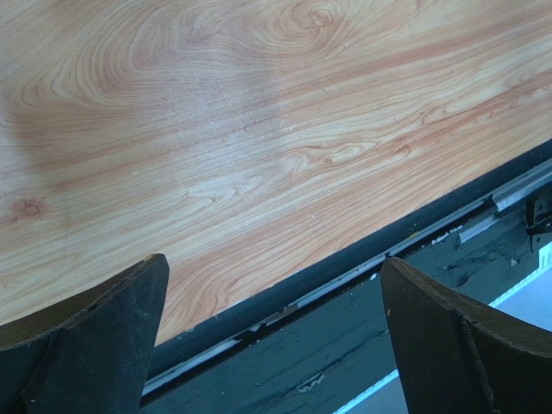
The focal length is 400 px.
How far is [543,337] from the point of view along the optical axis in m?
0.08

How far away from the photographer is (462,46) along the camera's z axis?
1.032 ft

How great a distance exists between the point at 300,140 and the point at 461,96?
15.6 centimetres

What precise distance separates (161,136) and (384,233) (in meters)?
0.21

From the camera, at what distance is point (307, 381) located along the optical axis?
333mm

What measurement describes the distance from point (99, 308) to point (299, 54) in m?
0.21

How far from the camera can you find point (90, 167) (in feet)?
0.70

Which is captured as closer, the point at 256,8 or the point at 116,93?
the point at 116,93

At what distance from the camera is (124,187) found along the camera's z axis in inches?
8.84

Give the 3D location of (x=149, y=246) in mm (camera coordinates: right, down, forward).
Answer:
(-76, 24, 241)

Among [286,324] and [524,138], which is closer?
[286,324]

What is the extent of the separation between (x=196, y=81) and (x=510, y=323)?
0.20m

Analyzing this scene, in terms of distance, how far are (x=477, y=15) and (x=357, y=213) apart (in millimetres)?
180

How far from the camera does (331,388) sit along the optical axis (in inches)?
13.75

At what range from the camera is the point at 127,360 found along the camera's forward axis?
109mm

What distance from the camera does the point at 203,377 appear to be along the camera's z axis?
0.944 ft

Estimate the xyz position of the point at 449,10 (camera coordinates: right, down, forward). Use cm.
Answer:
(12.9, -14.6, 29.8)

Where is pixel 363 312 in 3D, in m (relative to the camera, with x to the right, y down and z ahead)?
(0.077, 0.092, 0.347)

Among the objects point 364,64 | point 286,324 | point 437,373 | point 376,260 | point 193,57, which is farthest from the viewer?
point 376,260

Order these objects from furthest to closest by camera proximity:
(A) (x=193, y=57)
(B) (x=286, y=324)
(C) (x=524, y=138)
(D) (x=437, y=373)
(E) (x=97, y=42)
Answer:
(C) (x=524, y=138) > (B) (x=286, y=324) > (A) (x=193, y=57) > (E) (x=97, y=42) > (D) (x=437, y=373)

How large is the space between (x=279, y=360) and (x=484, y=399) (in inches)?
10.22

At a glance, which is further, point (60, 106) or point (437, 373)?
point (60, 106)

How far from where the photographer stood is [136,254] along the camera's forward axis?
0.24 metres
